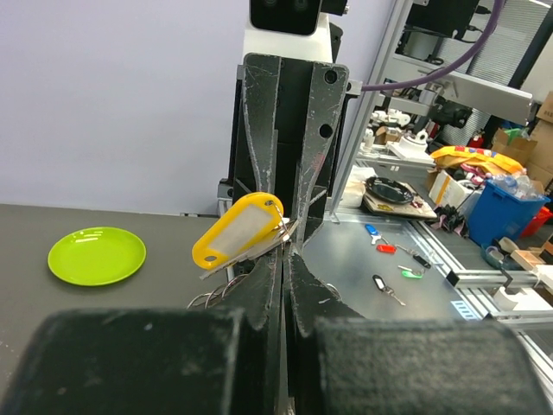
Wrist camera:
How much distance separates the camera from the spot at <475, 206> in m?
2.790
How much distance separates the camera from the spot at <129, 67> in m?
0.627
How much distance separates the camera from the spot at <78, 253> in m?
0.585
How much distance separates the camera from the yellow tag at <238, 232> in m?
0.155
